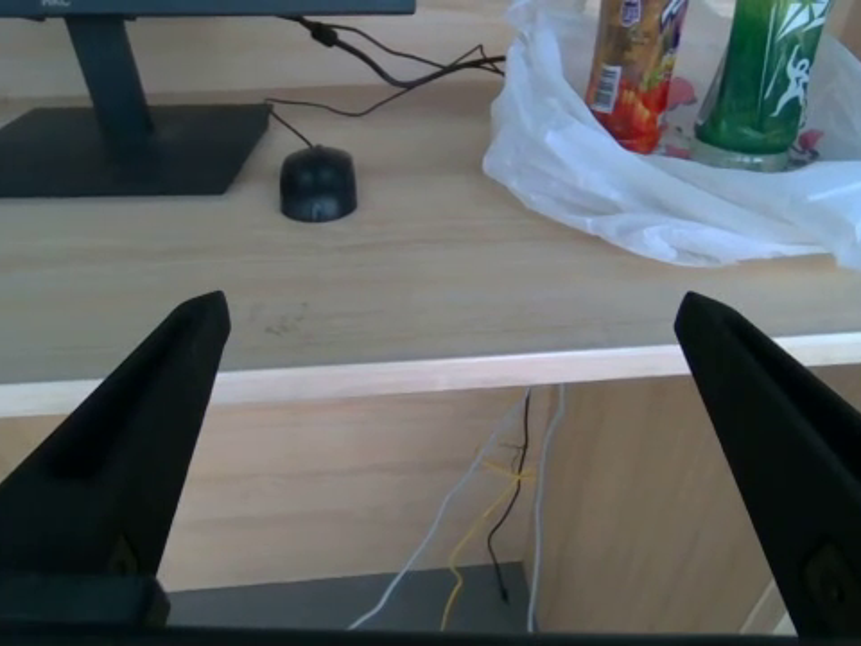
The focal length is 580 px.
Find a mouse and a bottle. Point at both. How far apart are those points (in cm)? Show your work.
Mouse: pixel (316, 178), depth ≈ 37.0 cm
Bottle: pixel (750, 117), depth ≈ 40.6 cm
Gap across the image ≈ 30.5 cm
Depth gap = 40.6 - 37.0 = 3.6 cm
Total distance = √(gap across the image² + depth gap²) = √(30.5² + 3.6²) = 30.7 cm
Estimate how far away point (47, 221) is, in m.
0.37
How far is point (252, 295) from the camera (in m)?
0.30
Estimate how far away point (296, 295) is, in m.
0.30
